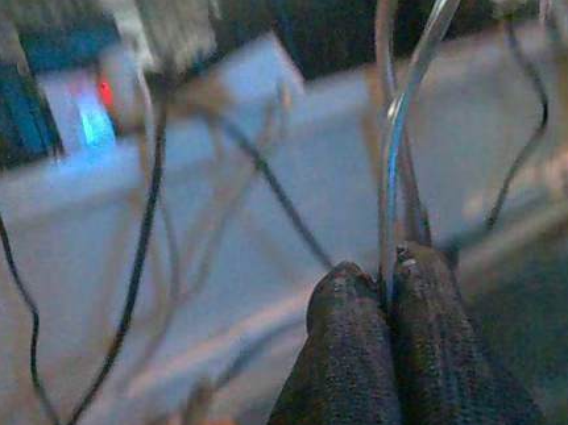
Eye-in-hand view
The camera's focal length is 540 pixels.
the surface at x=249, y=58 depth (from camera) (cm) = 47
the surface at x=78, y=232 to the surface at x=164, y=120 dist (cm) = 11
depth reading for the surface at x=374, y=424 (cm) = 6
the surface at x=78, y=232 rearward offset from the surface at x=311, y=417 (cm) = 36
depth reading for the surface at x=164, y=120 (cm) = 45
